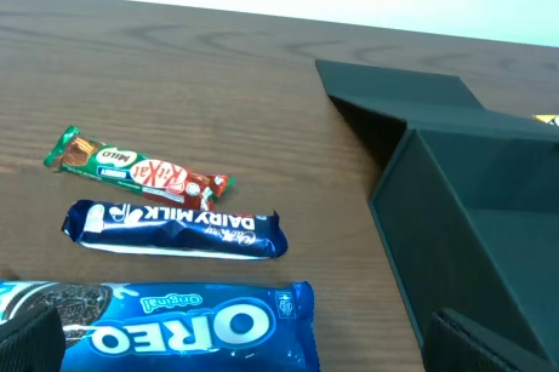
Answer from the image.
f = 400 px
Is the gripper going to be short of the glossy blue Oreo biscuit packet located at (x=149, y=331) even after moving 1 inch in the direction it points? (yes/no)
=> Yes.
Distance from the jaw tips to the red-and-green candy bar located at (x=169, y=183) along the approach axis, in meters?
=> 0.183
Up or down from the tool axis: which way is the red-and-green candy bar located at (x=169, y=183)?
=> down
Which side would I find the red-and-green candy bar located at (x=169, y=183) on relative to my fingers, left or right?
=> left
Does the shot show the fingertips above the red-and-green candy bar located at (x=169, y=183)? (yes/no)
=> No.
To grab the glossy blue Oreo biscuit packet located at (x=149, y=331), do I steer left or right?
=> left
